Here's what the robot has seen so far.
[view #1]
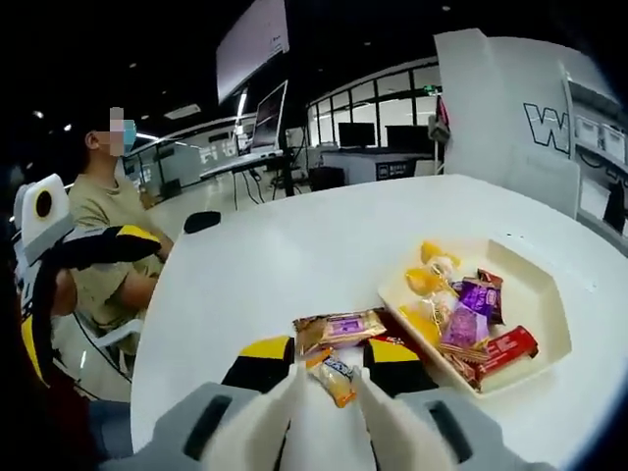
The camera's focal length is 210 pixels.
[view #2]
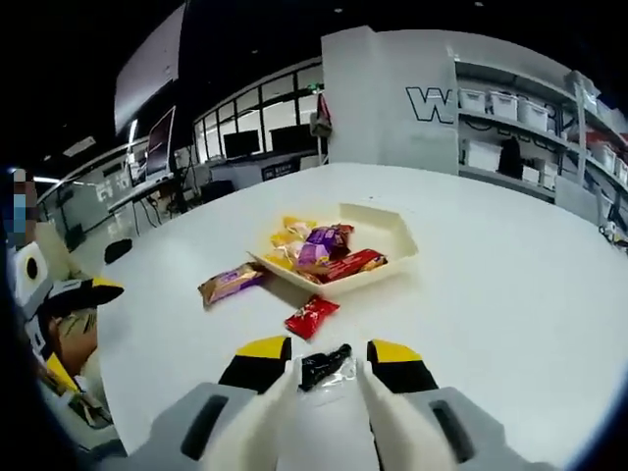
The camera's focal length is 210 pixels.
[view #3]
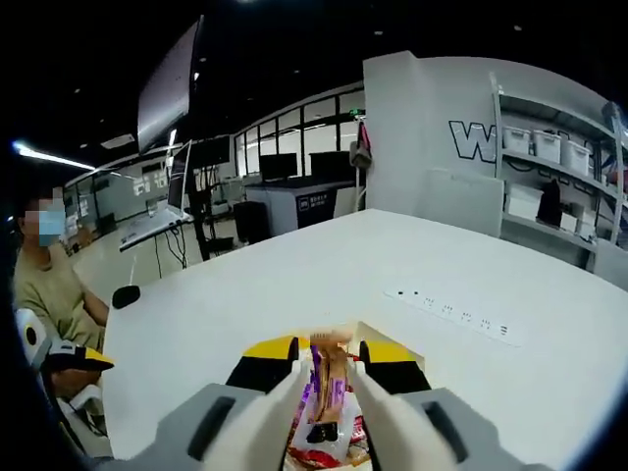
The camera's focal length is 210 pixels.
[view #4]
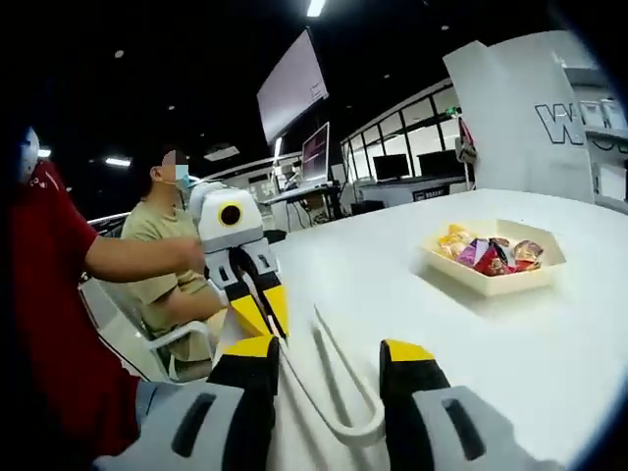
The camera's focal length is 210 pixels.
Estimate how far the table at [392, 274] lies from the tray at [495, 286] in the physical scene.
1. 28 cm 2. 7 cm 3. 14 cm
3. 14 cm
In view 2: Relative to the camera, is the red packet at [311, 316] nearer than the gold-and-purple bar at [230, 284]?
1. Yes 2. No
1. Yes
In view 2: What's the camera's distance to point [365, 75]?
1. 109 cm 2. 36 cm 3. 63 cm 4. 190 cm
4. 190 cm
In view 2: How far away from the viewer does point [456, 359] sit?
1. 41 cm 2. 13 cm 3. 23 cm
2. 13 cm
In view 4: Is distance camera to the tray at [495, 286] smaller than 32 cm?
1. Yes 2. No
1. Yes
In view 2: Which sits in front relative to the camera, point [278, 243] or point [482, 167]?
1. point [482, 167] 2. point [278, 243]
2. point [278, 243]
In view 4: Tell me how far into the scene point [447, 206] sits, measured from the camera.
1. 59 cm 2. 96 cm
1. 59 cm
